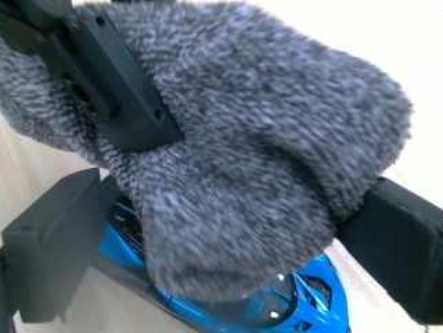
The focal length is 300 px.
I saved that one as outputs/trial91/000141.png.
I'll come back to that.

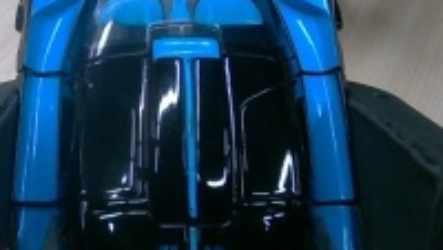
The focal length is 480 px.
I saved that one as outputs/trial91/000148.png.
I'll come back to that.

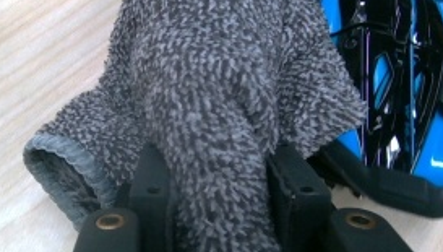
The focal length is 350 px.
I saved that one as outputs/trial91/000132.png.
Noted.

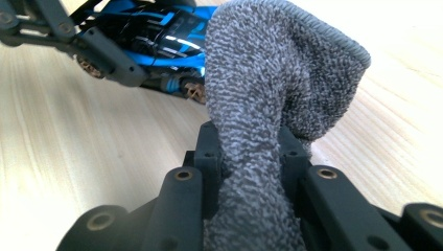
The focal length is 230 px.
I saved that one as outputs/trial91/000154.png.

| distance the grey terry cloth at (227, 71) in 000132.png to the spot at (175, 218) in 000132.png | 1.3 in |
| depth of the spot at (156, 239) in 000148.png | 2.9 in |
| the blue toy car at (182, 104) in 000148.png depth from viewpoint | 3.0 in |
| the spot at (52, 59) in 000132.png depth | 5.3 in |
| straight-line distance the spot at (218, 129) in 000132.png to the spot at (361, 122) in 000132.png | 1.8 in |
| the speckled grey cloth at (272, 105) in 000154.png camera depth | 3.5 in |
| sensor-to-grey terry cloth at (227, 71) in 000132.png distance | 3.1 in |
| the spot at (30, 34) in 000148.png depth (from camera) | 3.2 in |
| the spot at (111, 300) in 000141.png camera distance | 6.5 in |
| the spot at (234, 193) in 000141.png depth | 3.2 in |
